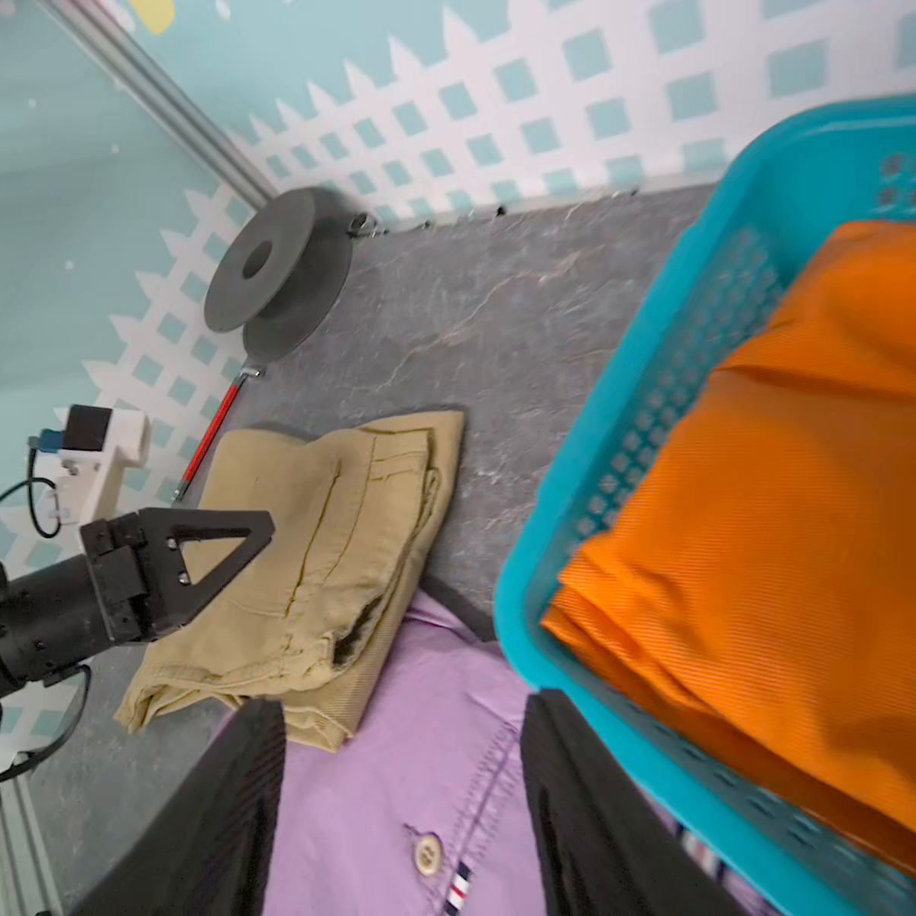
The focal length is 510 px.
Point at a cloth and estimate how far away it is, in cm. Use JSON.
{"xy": [859, 590], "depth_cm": 16.5}
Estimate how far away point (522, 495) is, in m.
0.36
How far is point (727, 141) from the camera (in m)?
0.38
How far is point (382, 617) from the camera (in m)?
0.34
